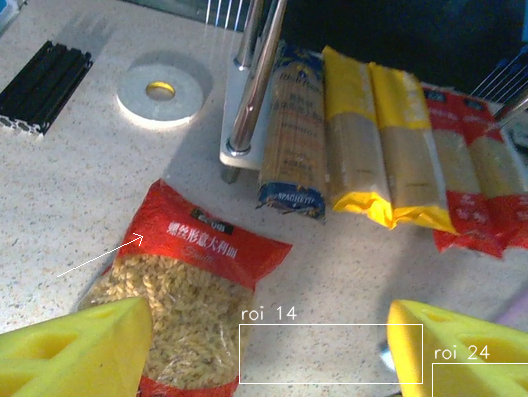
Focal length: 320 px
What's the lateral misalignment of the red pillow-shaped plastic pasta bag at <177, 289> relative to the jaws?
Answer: The side offset from the fingertips to the red pillow-shaped plastic pasta bag at <177, 289> works out to 86 millimeters left.
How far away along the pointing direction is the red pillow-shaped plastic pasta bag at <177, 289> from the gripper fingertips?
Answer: Projected onto the approach axis, the distance from the fingertips to the red pillow-shaped plastic pasta bag at <177, 289> comes to 163 millimeters.
